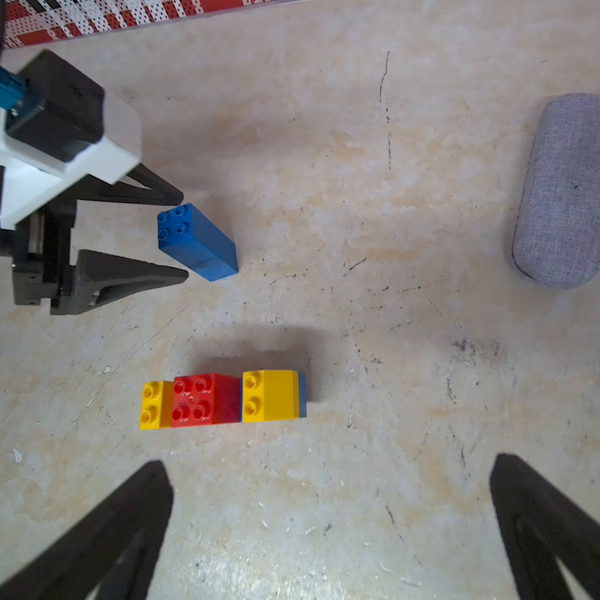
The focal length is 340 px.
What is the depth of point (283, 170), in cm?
37.2
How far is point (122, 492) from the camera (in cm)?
7.8
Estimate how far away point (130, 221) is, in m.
0.399
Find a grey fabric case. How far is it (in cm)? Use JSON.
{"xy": [568, 188], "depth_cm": 25.7}
